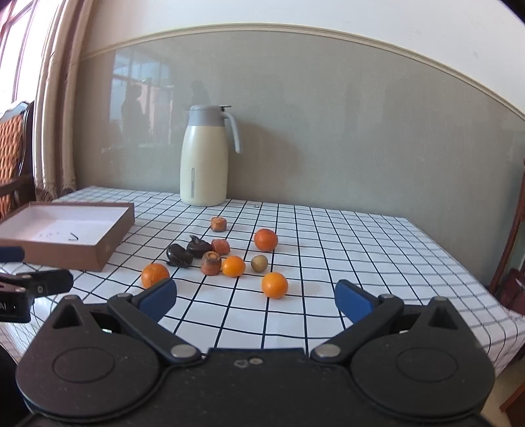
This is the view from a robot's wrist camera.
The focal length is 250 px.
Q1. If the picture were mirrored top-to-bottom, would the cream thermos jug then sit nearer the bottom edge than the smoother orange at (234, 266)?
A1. yes

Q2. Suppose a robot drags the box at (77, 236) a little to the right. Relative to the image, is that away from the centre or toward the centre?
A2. toward the centre

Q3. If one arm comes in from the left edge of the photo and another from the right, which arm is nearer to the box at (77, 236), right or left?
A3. left

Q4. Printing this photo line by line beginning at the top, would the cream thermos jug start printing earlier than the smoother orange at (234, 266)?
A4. yes

